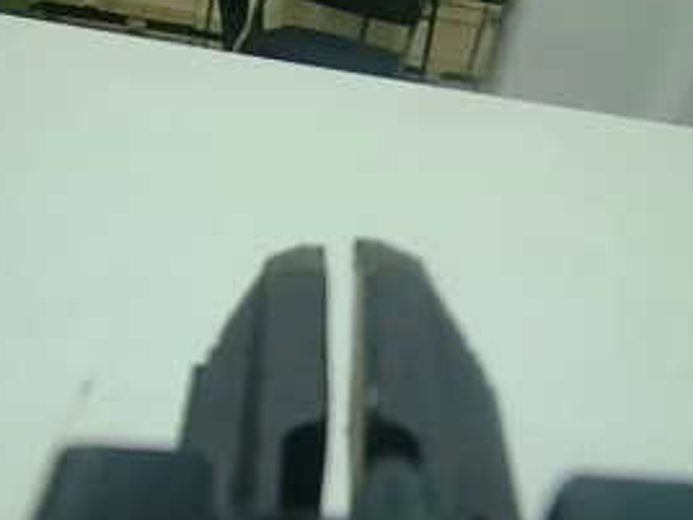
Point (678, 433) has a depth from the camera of 270 millimeters.
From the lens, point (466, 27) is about 2724 millimeters away.
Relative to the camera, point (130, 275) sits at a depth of 306 millimeters.
